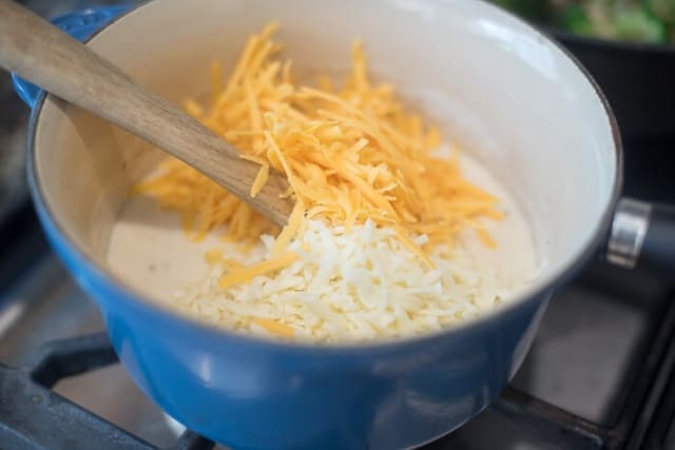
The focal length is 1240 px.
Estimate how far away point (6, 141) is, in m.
0.623
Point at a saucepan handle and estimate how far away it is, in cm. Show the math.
Location: (76, 31)
Opposite edges: (18, 93), (116, 5)
Span in the image = sqrt((116 - 18)^2 + (93 - 5)^2) = 132 px
Real span: about 5.2 cm
Depth = focal length * real span / span in the image = 1240 * 5.2 / 132 = 48.8 cm
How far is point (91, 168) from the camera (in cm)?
47.0
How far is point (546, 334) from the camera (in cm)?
54.4
